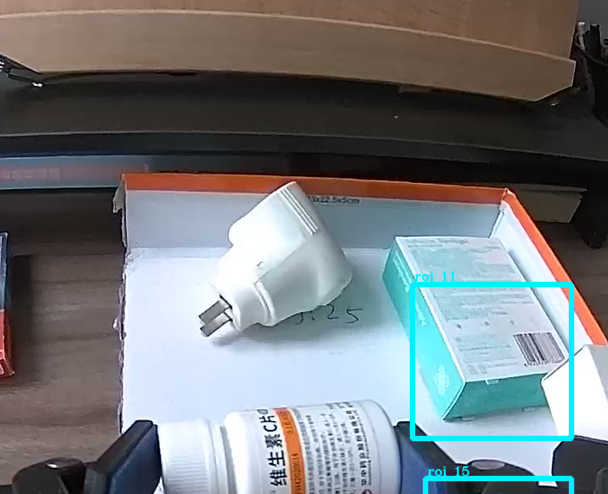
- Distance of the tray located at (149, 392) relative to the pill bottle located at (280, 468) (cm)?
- 15.1 centimetres.
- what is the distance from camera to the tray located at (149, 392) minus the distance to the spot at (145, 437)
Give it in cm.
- 13.8 centimetres.
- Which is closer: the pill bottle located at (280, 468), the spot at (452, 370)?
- The pill bottle located at (280, 468).
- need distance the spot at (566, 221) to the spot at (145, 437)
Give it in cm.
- 39.1 centimetres.
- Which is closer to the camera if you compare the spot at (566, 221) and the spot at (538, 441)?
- The spot at (538, 441).
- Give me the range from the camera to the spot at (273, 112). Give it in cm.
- 32.5 centimetres.
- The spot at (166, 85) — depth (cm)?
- 33.1 centimetres.
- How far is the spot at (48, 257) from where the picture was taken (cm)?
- 31.7 centimetres.
